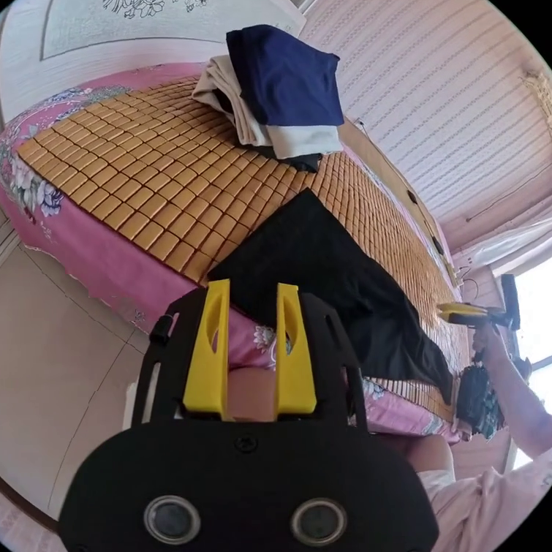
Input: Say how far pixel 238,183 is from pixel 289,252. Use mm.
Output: The real-world distance between pixel 238,183 and pixel 289,252 is approximately 202mm.
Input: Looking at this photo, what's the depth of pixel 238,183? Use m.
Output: Pixel 238,183 lies at roughly 0.445m from the camera.
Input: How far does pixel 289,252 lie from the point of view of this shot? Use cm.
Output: From the viewpoint of this photo, pixel 289,252 is 42.2cm away.
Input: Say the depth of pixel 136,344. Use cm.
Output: Looking through the camera, pixel 136,344 is about 73.0cm away.
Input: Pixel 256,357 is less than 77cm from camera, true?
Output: Yes
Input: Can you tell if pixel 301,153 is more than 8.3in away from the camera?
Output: Yes
